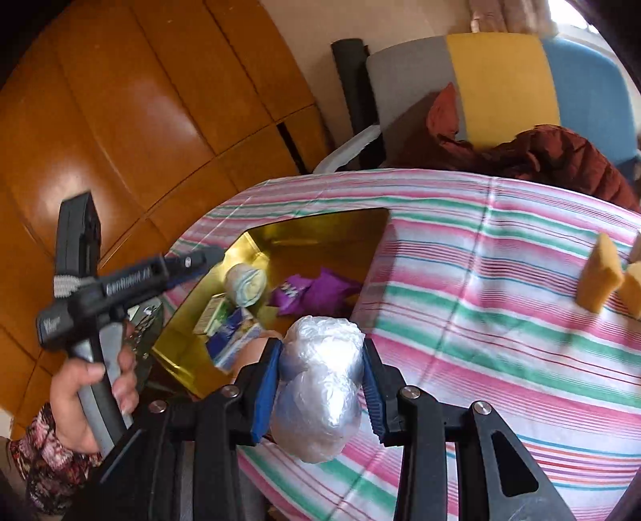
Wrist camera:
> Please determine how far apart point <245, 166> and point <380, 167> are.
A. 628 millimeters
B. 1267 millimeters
A.
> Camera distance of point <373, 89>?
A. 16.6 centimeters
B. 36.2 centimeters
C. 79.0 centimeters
C.
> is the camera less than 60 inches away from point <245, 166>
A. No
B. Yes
B.
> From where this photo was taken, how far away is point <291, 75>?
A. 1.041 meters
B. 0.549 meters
A.
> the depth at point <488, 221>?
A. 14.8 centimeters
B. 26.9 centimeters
B.
